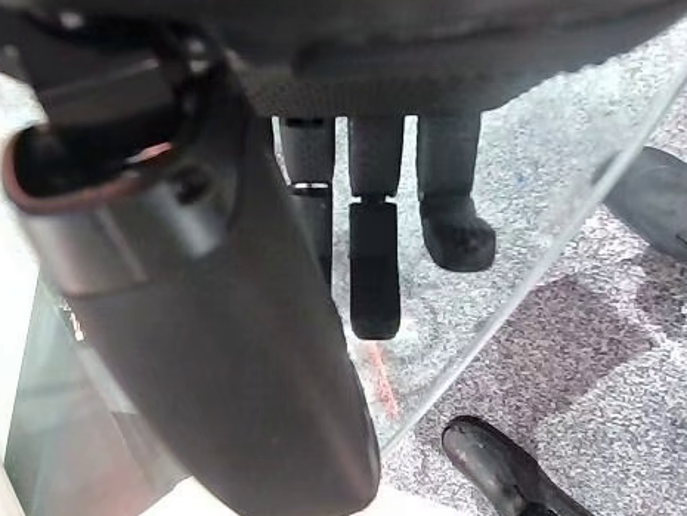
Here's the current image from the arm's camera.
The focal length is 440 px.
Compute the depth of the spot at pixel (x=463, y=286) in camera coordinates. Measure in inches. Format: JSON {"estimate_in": 23.8}
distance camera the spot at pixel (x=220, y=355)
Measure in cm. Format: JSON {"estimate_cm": 7.3}
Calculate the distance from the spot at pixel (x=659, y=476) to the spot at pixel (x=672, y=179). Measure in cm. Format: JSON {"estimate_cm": 33.6}
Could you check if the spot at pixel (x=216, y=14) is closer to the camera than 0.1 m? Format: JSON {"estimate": true}
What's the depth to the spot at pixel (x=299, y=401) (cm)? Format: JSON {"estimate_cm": 8.7}
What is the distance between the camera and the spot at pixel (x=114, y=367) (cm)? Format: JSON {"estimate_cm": 7.2}
